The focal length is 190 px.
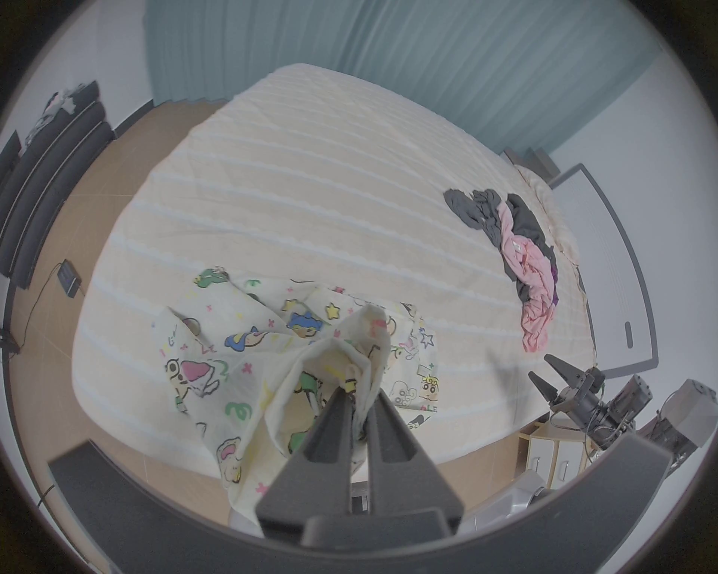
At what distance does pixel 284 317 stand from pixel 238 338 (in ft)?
0.204

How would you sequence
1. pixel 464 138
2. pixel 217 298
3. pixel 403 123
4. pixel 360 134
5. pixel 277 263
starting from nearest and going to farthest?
pixel 217 298 < pixel 277 263 < pixel 360 134 < pixel 403 123 < pixel 464 138

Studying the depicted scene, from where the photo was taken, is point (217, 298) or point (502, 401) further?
point (502, 401)

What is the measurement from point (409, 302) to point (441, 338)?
0.088 metres

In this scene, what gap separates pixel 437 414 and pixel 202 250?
1.459 feet

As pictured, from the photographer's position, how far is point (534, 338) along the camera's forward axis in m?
0.393

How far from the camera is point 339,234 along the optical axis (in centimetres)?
32.1

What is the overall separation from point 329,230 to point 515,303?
0.518m

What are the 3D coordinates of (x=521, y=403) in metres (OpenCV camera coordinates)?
(0.402, 0.286, 0.341)

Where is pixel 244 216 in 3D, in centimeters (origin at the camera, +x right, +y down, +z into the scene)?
(-18.3, -11.5, 27.5)

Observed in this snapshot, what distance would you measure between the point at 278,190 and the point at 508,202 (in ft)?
2.448

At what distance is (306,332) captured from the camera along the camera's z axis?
0.232 m

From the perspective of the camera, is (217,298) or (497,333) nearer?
(217,298)

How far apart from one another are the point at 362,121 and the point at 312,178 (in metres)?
0.355

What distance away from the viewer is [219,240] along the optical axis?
25.0cm

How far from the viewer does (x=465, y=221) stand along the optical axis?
18.29 inches

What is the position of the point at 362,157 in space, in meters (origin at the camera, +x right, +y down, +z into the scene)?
(0.011, -0.315, 0.418)

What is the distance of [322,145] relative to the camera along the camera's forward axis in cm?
39.0

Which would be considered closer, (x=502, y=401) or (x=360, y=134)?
(x=502, y=401)

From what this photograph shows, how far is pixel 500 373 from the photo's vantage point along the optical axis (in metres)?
0.343

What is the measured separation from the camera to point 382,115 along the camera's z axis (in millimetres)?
557

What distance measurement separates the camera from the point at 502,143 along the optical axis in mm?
1151

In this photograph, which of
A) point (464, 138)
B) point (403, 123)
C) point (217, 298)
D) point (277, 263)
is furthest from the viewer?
point (464, 138)
